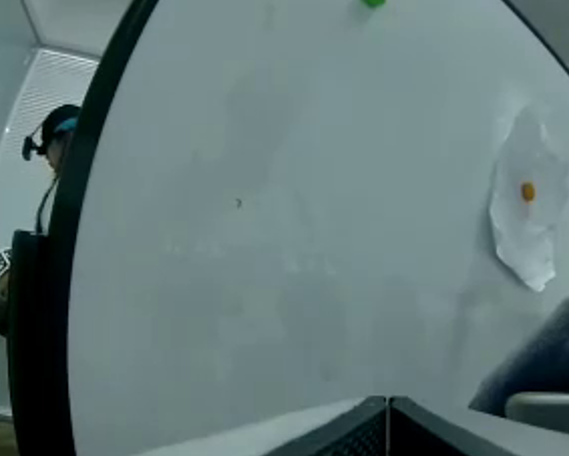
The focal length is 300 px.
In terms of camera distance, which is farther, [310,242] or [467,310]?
[467,310]

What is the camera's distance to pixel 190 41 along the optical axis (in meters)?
0.239

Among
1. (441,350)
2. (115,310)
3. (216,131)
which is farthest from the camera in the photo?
(441,350)

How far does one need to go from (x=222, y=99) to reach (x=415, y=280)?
0.240 metres

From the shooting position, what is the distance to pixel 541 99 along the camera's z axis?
0.422 m

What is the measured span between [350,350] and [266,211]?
0.457 ft

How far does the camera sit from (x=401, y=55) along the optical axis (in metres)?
0.309

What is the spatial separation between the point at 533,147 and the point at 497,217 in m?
0.177

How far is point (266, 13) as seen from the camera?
0.263m

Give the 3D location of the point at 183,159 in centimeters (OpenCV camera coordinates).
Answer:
(-7.4, -5.0, 23.0)

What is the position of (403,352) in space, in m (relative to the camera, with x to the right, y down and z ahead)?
(0.112, 0.124, 0.266)

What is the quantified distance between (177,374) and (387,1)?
1.437 ft

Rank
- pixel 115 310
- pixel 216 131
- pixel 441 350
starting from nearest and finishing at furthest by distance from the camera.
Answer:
1. pixel 115 310
2. pixel 216 131
3. pixel 441 350

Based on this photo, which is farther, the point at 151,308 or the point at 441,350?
the point at 441,350

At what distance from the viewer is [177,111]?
0.232 meters

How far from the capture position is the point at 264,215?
0.797ft

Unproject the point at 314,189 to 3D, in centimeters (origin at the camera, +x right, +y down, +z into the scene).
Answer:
(2.5, -3.2, 25.8)

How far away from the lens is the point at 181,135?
231mm

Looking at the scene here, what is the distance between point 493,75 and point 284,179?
0.388m

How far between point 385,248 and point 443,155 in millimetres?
141

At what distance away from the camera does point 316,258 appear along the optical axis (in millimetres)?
251

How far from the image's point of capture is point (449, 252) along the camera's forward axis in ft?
0.979

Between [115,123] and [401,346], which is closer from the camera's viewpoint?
[115,123]
